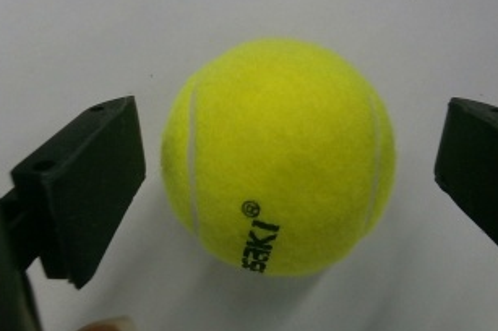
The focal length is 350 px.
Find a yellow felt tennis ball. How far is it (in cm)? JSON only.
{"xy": [278, 150], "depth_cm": 7.2}
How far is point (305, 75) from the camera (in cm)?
7.9
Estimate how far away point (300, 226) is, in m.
0.08
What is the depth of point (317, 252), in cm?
8.1
